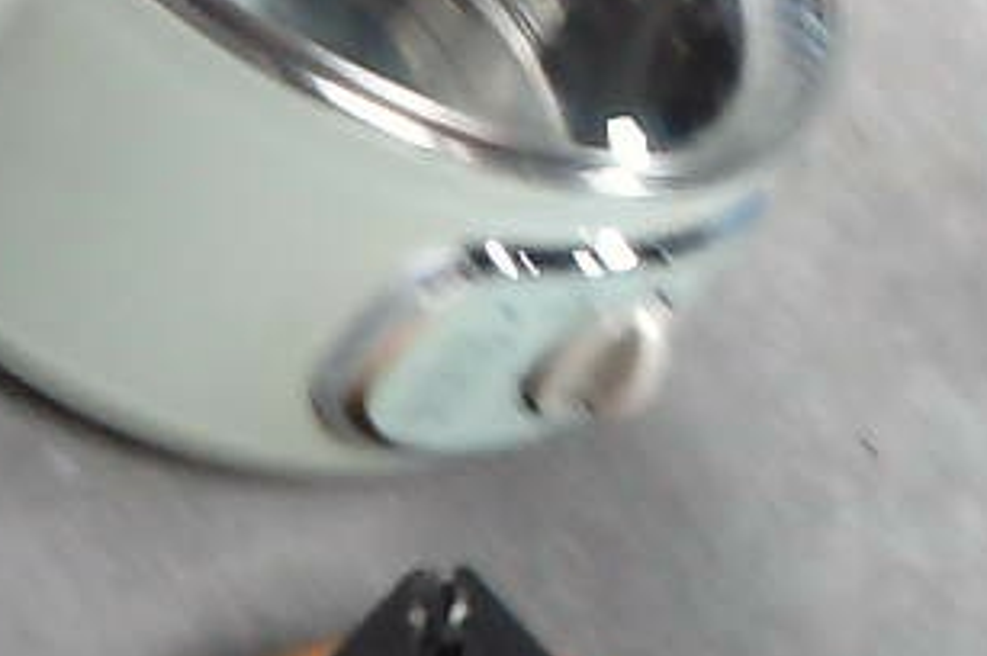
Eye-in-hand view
Prompt: Which way sideways should the pot at (126,1) move so that it sits halfway across the photo horizontally?
A) left B) right
Response: B) right

Prompt: Given the location of the pot at (126,1), what camera-frame translation (left/right, up/down, forward/back) would bring the knob at (602,371) to it?
A) 0.09 m to the left, 0.07 m up, 0.08 m back B) 0.09 m to the left, 0.07 m down, 0.08 m back C) 0.09 m to the right, 0.07 m up, 0.08 m back D) 0.09 m to the right, 0.07 m down, 0.08 m back
Response: A) 0.09 m to the left, 0.07 m up, 0.08 m back

Prompt: Is the 0.01 m opening of the gripper wide enough for the knob?
A) No B) Yes
Response: A) No

